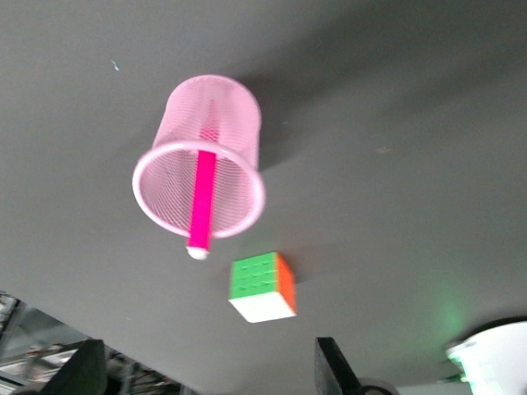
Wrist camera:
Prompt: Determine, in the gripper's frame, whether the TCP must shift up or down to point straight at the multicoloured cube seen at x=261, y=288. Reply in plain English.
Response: In the end effector's frame, the vertical direction toward the multicoloured cube seen at x=261, y=288 is down.

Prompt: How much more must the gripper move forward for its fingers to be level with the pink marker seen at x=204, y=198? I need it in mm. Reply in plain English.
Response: Only counting the approach direction, the pink marker seen at x=204, y=198 is forward of the fingertip plane by 102 mm.

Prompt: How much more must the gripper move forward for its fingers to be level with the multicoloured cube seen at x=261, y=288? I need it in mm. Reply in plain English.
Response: Only counting the approach direction, the multicoloured cube seen at x=261, y=288 is forward of the fingertip plane by 250 mm.

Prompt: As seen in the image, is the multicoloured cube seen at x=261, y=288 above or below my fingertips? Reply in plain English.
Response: The multicoloured cube seen at x=261, y=288 appears above the fingertips in the image.

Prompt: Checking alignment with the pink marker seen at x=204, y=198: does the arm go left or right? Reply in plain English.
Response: The pink marker seen at x=204, y=198 lies to the gripper's left.

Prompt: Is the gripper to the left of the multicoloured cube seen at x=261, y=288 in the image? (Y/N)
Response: Y.

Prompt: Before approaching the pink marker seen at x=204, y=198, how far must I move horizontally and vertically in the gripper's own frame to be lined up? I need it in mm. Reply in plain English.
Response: The in-plane displacement from the gripper axis to the pink marker seen at x=204, y=198 amounts to 11 mm to the left and 73 mm up.

